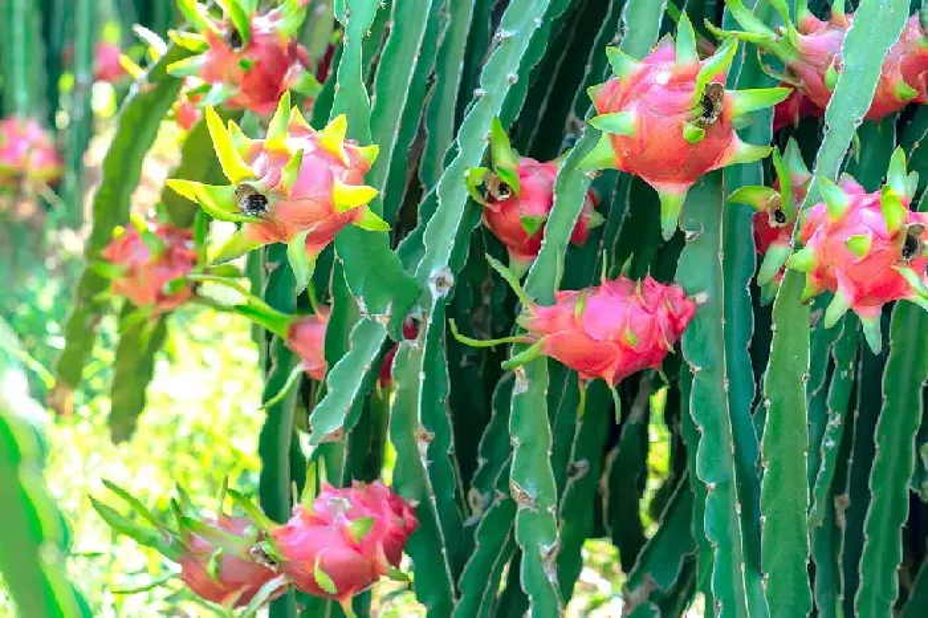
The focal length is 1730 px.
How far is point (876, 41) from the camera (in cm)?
125.6
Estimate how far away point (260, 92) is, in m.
1.540
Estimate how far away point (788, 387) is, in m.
1.249
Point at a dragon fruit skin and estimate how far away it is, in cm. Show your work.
Position in the image: (674, 118)
Endpoints: (586, 169), (735, 52)
Size in the image = sqrt((735 - 586)**2 + (169 - 52)**2) = 189 px
Actual size ~ 13.5 cm
Distance from the camera = focal length * actual size / size in the image = 1730 * 13.5 / 189 = 123.6 cm
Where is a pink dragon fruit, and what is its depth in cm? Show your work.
Position in the image: (601, 326)
Endpoints: (455, 334), (691, 318)
Size in the image = sqrt((691 - 455)**2 + (334 - 318)**2) = 237 px
Actual size ~ 17.6 cm
Distance from the camera = focal length * actual size / size in the image = 1730 * 17.6 / 237 = 128.5 cm
